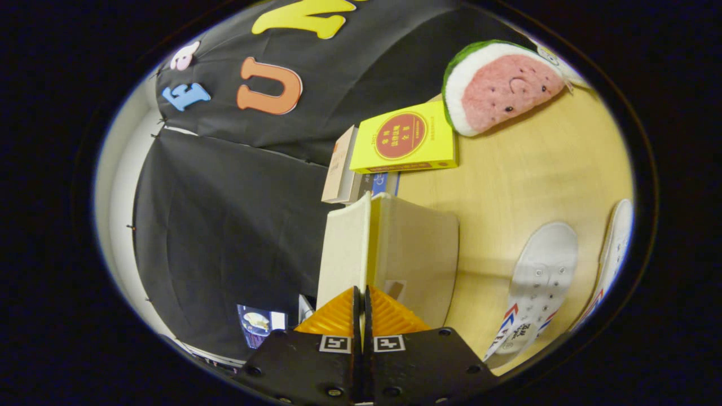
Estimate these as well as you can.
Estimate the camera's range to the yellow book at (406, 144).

Approximately 35.4 cm.

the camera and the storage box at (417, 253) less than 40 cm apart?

Yep.

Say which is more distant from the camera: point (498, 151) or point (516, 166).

Point (498, 151).

